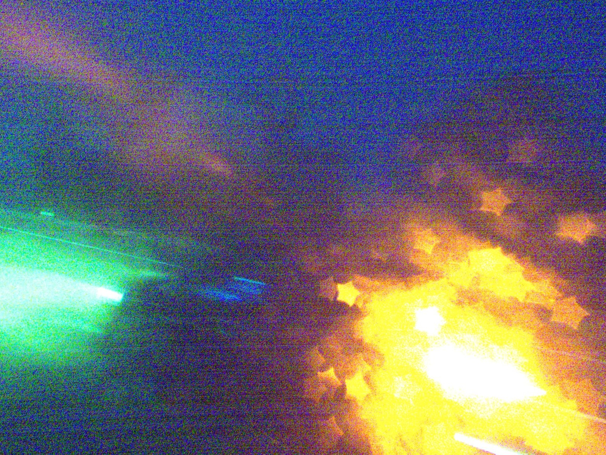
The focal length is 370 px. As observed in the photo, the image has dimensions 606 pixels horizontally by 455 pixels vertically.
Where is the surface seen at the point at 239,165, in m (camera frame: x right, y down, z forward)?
(-6.65, -6.28, 39.25)

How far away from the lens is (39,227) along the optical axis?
75.3ft

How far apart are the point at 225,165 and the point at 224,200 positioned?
3935 mm

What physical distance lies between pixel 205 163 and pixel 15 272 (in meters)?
38.1

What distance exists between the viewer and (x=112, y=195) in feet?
170

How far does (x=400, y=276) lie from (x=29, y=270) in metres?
9.10

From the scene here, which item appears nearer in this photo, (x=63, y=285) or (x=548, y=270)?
(x=548, y=270)

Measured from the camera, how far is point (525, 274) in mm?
2454

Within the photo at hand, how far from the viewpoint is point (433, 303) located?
2.08 meters

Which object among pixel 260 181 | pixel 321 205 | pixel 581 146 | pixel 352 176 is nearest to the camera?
pixel 581 146

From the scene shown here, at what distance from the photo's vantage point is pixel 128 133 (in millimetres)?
52120

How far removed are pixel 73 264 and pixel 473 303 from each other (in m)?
11.0

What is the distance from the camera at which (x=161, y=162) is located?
43369mm

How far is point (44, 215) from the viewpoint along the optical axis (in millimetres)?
23866

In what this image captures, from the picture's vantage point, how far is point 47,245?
14439 mm

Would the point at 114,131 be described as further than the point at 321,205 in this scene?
Yes

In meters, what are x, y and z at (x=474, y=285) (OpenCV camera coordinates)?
(0.93, 0.30, 2.05)

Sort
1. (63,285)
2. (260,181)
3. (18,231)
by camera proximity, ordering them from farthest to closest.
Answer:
1. (260,181)
2. (18,231)
3. (63,285)

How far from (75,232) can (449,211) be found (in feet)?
82.1

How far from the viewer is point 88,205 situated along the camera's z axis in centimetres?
4400

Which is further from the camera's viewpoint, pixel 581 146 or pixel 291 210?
pixel 291 210

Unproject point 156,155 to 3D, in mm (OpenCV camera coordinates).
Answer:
(-16871, -7969, 42937)

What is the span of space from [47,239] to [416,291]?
19.6 metres
